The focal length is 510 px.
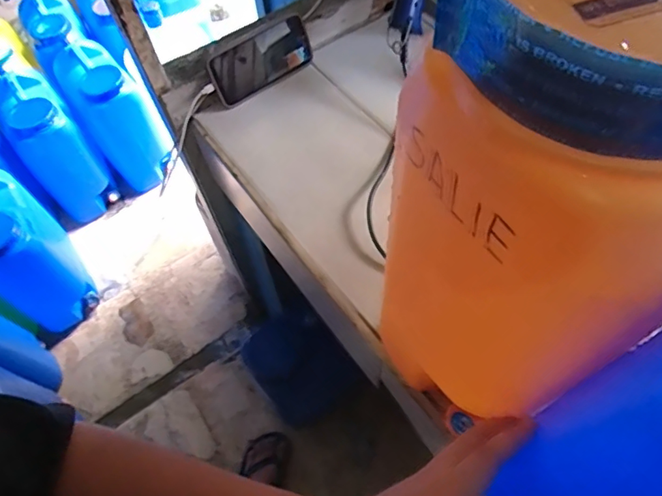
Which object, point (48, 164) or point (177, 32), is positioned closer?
point (48, 164)

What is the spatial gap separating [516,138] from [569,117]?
2.3cm

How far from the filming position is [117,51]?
1587 mm

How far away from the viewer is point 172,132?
759mm

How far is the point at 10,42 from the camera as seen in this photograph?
155.3 centimetres

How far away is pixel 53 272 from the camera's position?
128.3cm

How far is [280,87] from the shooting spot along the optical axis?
770 millimetres

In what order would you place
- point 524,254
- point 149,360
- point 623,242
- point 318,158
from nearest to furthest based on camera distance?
point 623,242, point 524,254, point 318,158, point 149,360

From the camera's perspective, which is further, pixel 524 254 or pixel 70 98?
pixel 70 98

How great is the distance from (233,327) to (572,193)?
53.00 inches

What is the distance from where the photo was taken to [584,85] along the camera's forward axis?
6.15 inches

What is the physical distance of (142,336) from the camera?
1468 millimetres

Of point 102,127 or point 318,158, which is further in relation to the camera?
point 102,127

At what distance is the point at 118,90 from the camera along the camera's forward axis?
1396 millimetres

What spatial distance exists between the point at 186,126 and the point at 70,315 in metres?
0.907

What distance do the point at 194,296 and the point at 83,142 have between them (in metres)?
0.551

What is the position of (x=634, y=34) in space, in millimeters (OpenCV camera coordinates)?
(95, -67, 158)

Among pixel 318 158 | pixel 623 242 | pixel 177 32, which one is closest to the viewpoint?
pixel 623 242

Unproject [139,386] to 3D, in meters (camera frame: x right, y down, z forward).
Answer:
(-0.524, 0.378, 1.388)

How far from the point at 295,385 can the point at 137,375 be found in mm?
579

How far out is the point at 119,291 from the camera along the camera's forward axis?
1532 millimetres

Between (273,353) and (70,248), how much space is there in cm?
77.6

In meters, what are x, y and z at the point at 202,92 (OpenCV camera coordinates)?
(-0.184, -0.222, 0.719)
